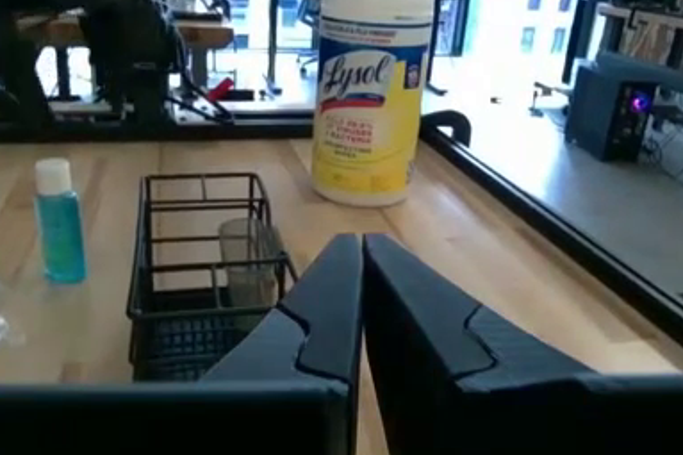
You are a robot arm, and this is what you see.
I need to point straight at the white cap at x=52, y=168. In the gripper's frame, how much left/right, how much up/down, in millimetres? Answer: left by 189 mm, down by 84 mm
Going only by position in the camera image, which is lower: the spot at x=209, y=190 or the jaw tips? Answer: the jaw tips
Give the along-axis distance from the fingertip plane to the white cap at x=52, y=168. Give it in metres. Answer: 0.266 m
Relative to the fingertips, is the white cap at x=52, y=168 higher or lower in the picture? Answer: higher
